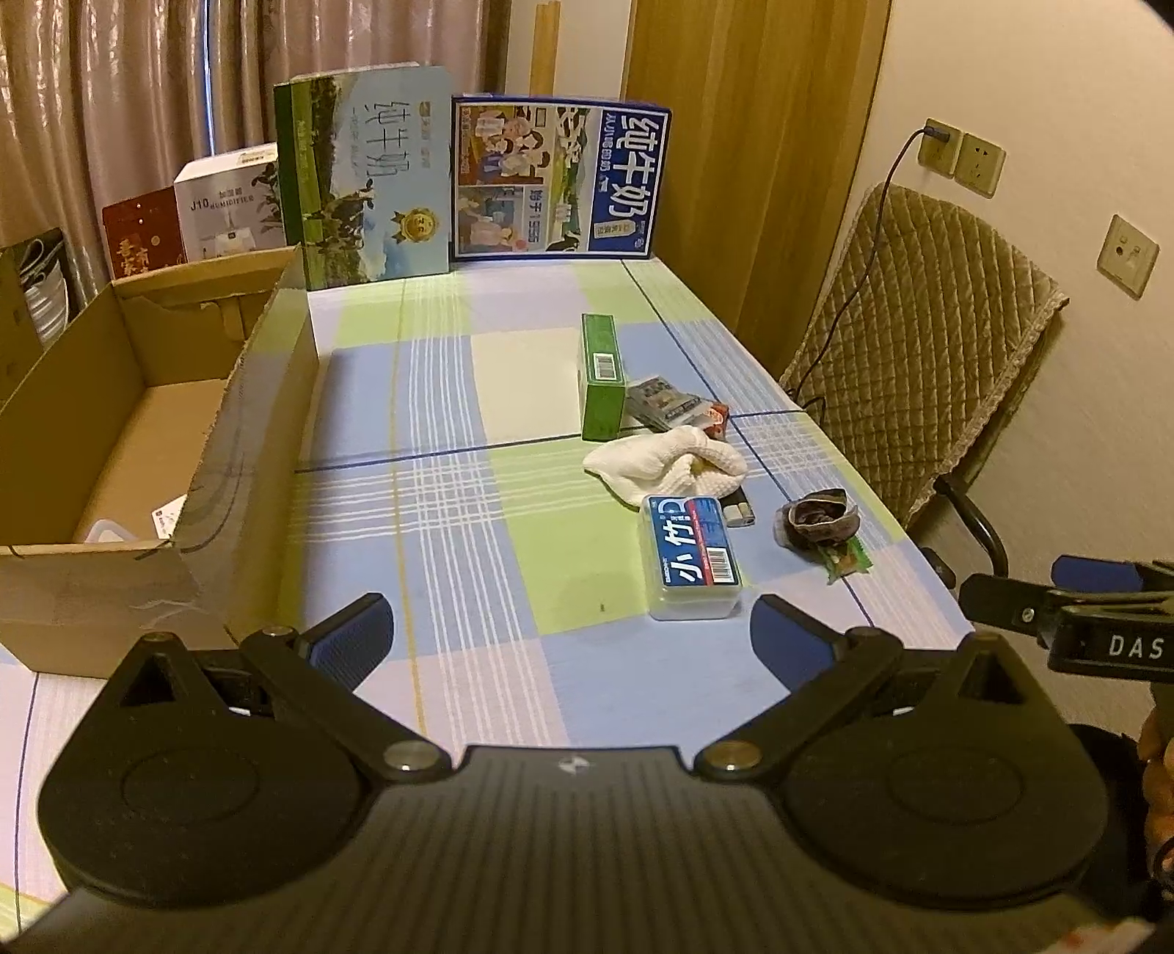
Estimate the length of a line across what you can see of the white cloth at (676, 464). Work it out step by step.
True span ≈ 11.3 cm
Opposite edges: (594, 476), (743, 456)
Span in pixels = √((743 - 594)² + (476 - 456)²) = 150 px
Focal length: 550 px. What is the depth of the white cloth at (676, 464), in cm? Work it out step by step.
Depth = focal length × true span / span in pixels = 550 × 11.3 / 150 = 41.4 cm
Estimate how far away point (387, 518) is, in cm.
37.3
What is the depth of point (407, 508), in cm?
38.1
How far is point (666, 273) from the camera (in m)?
0.726
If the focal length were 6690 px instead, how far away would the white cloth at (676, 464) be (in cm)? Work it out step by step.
Depth = focal length × true span / span in pixels = 6690 × 11.3 / 150 = 504.0 cm
